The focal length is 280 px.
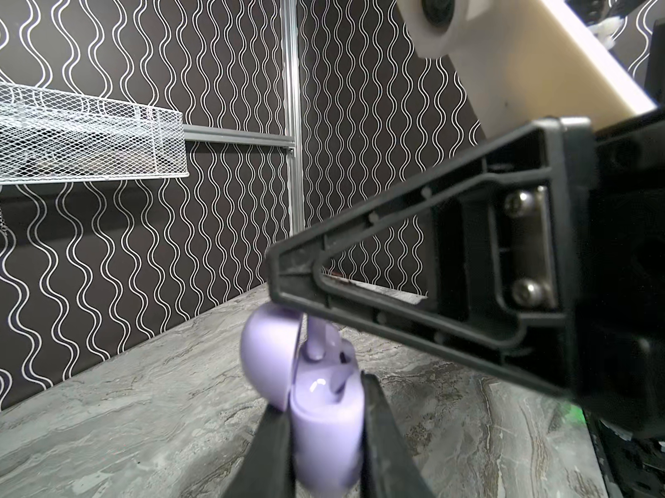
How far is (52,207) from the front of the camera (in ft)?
1.512

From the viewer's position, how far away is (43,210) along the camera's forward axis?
45.2 cm

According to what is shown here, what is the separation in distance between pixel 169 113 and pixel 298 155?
490 mm

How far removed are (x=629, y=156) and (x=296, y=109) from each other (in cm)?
92.5

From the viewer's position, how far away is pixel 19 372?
1.487ft

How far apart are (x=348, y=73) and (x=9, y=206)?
0.758 meters

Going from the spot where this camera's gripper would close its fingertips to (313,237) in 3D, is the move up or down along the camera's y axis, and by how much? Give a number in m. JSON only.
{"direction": "up", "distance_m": 0.049}

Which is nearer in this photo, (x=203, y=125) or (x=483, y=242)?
(x=483, y=242)

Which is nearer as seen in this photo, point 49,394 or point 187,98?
point 49,394

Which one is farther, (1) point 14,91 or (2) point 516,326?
(1) point 14,91

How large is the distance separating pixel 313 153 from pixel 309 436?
899 millimetres

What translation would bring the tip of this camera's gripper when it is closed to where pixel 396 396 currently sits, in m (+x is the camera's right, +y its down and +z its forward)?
(0.097, 0.160, 0.334)

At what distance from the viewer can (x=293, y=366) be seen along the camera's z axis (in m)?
0.073

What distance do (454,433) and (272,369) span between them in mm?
396

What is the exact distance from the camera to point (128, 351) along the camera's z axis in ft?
1.773

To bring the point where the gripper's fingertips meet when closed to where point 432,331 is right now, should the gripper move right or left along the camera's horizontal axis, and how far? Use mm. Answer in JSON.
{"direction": "right", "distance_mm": 28}

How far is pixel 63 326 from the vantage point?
49.2cm

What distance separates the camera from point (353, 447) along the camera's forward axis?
0.065 metres

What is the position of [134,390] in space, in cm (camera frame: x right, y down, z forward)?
(-31.0, 20.5, 44.7)

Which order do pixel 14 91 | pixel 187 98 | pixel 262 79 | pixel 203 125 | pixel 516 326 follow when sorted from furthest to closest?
1. pixel 262 79
2. pixel 203 125
3. pixel 187 98
4. pixel 14 91
5. pixel 516 326

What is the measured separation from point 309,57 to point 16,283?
0.832 metres

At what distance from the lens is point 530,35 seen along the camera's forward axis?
0.081 m

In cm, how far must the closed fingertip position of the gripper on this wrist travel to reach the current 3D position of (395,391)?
38.8

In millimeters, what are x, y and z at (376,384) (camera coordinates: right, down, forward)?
(12, 33, 77)

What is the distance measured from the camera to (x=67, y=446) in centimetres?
36.2

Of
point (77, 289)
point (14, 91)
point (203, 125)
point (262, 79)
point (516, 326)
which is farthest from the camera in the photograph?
point (262, 79)

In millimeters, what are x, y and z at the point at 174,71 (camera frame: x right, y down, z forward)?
(-346, -364, 588)
